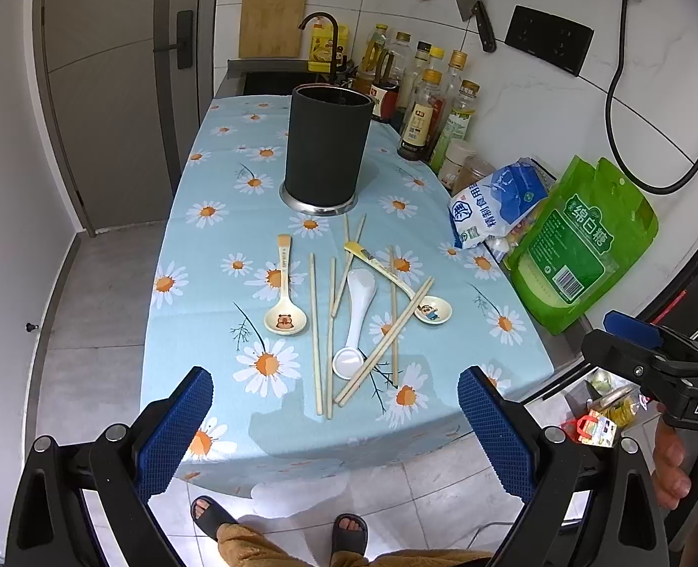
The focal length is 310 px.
Please report the distance between the lens and the black utensil holder seen at (325, 147). 35.2 cm
How far does the white spoon seen at (354, 320) sit from the blue-white salt bag seen at (494, 206)? 29.5 cm
The blue-white salt bag seen at (494, 206) vs the daisy tablecloth seen at (218, 311): is the first one nearer the camera? No
Please compare the yellow handle seen at (380, 269) and the white spoon seen at (354, 320) and say which is nearer to the camera. The white spoon
At what distance from the camera does the green sugar bag seen at (584, 246) appear? 30.1 cm
